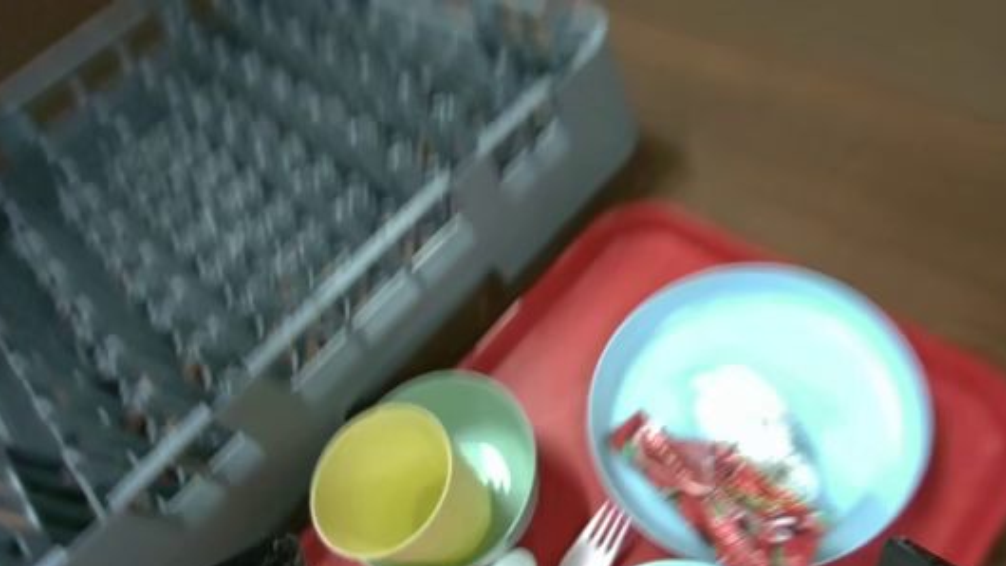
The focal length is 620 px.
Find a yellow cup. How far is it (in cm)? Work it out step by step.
Pixel: (397, 490)
Endpoints: (312, 483), (481, 483)
Size in the image = 481 - 312 = 169 px
Real size ≈ 8.4 cm
Distance from the camera = focal length × real size / size in the image = 620 × 8.4 / 169 = 30.8 cm
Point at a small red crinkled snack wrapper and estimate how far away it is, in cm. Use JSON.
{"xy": [752, 519], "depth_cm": 29.9}
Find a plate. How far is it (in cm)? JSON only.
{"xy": [773, 320], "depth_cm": 38.7}
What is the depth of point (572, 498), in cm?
36.5
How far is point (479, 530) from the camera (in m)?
0.33
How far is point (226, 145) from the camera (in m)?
0.58
